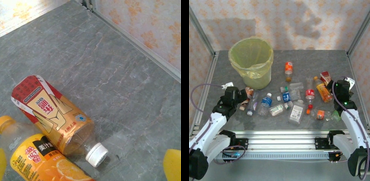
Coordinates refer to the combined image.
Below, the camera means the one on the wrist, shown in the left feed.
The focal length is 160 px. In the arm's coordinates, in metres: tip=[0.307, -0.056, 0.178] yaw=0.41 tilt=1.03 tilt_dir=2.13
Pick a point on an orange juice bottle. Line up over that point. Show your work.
Orange juice bottle: at (54, 166)
Going straight down, the gripper lands at: (110, 178)
Offset right in the image ≈ -0.063 m
Offset up in the image ≈ 0.011 m
Image right, in the arm's axes = (cos(yaw), sin(yaw)) = (cos(0.41), sin(0.41)) = (0.917, 0.399)
Image up, in the arm's axes = (-sin(yaw), cos(yaw)) = (-0.399, 0.917)
Move = offset right * image right + offset up * image up = -0.063 * (0.917, 0.399) + 0.011 * (-0.399, 0.917) = (-0.062, -0.015) m
New position = tip + move = (0.307, -0.056) + (-0.062, -0.015) = (0.245, -0.071) m
Length of the move = sqrt((-0.062)^2 + (-0.015)^2) = 0.064 m
Lined up already (within 0.02 m)? 0.064 >= 0.02, so no
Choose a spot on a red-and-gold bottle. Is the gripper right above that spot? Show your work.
Red-and-gold bottle: at (52, 116)
Going straight down, the gripper lands at: (110, 178)
Offset right in the image ≈ -0.069 m
Offset up in the image ≈ 0.076 m
Image right, in the arm's axes = (cos(yaw), sin(yaw)) = (cos(0.41), sin(0.41)) = (0.917, 0.399)
Image up, in the arm's axes = (-sin(yaw), cos(yaw)) = (-0.399, 0.917)
Move = offset right * image right + offset up * image up = -0.069 * (0.917, 0.399) + 0.076 * (-0.399, 0.917) = (-0.094, 0.042) m
New position = tip + move = (0.307, -0.056) + (-0.094, 0.042) = (0.213, -0.014) m
Length of the move = sqrt((-0.094)^2 + 0.042^2) = 0.103 m
Lined up (within 0.02 m)? 0.103 >= 0.02, so no
